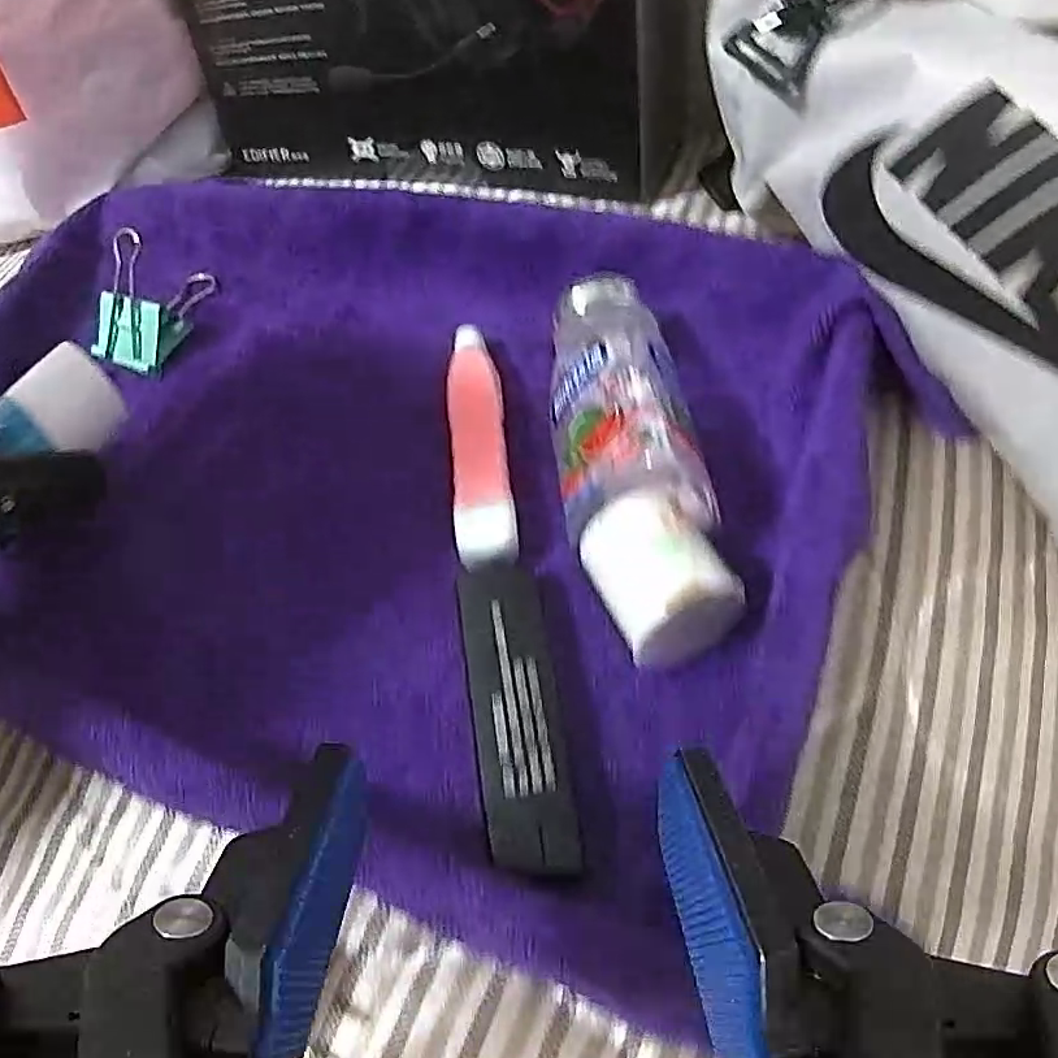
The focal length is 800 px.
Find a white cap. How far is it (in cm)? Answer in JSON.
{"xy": [659, 573], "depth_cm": 17.3}
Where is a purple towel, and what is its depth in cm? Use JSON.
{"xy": [254, 597], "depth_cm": 21.6}
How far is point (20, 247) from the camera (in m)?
0.378
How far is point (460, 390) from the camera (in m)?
0.234
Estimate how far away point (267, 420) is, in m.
0.253
